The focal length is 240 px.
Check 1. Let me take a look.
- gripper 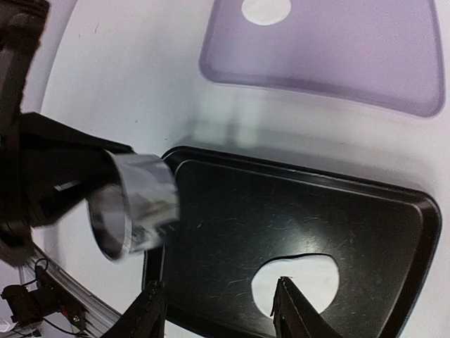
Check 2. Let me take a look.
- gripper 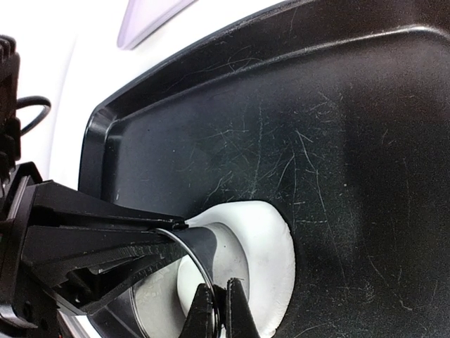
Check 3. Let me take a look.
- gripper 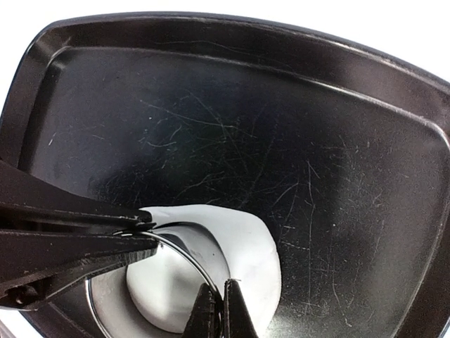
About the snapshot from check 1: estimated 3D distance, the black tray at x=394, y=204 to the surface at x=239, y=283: 20.6 cm
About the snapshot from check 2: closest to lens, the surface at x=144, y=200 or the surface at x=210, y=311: The surface at x=210, y=311
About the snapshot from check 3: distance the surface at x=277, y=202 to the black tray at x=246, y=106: 5.2 cm
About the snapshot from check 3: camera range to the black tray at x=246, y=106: 12.3 cm
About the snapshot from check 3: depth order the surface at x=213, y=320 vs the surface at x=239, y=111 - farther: The surface at x=239, y=111
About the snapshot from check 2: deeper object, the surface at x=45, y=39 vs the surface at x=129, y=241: The surface at x=45, y=39
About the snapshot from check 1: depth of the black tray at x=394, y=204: 21.4 cm
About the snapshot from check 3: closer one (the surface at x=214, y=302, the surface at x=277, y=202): The surface at x=214, y=302
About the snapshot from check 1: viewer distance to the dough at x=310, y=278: 24.2 cm
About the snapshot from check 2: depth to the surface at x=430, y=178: 7.9 cm
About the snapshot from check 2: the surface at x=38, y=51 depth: 51.5 cm
